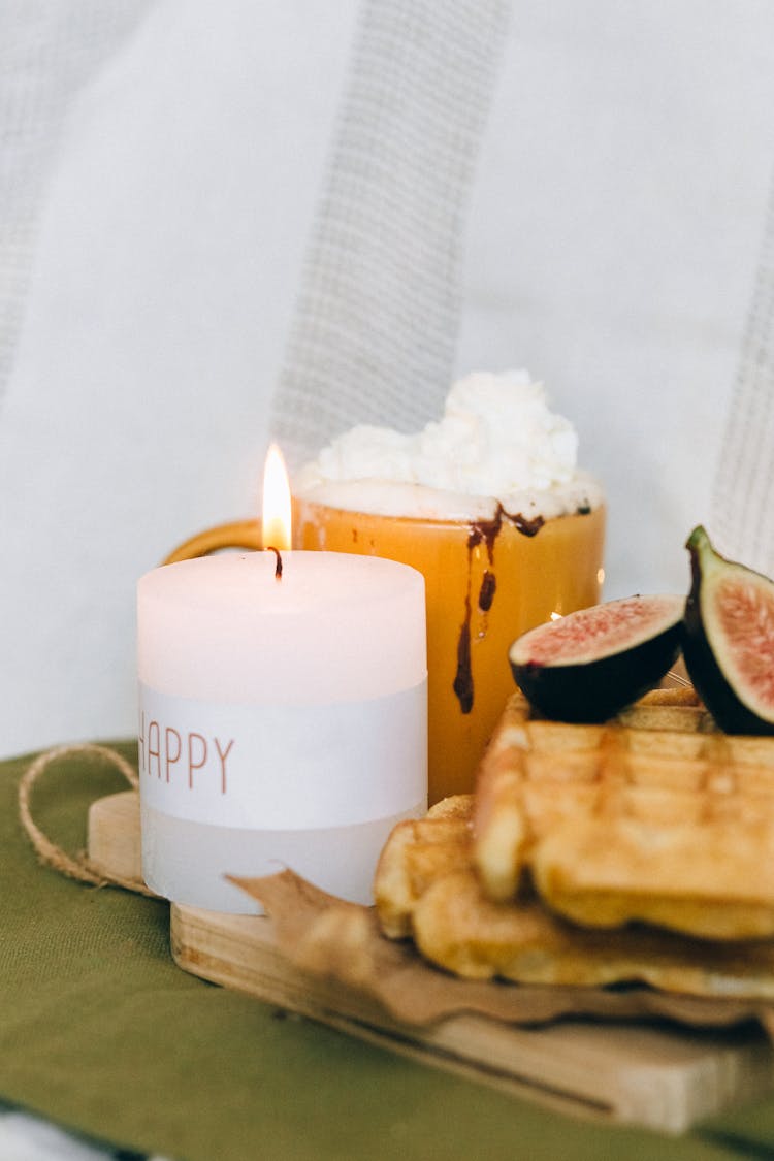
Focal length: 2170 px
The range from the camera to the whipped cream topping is 58.9 cm.
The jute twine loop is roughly 3.9 cm across.
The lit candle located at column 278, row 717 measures 6.9 cm across.
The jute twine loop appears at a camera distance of 61.0 cm.
